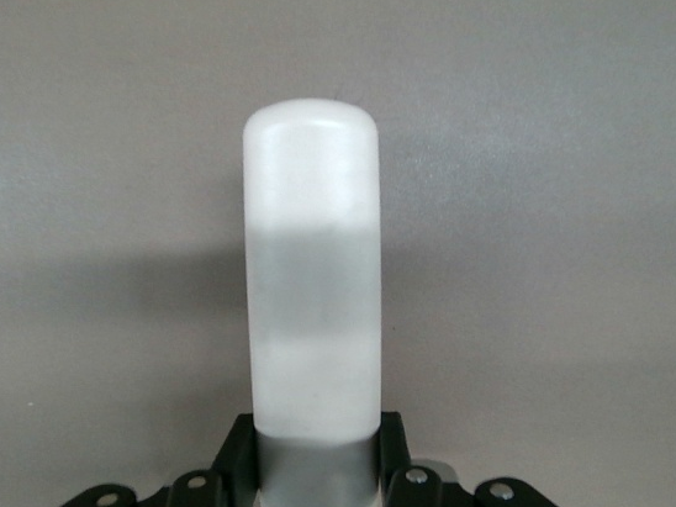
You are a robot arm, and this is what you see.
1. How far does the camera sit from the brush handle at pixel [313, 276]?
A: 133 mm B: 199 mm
A
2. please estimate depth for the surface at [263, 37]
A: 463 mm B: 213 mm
B
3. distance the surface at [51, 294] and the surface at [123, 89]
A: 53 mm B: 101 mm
B
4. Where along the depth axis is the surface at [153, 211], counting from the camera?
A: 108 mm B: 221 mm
B
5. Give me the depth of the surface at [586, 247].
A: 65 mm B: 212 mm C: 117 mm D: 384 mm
B
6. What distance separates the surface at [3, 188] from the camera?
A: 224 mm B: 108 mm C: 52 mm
A
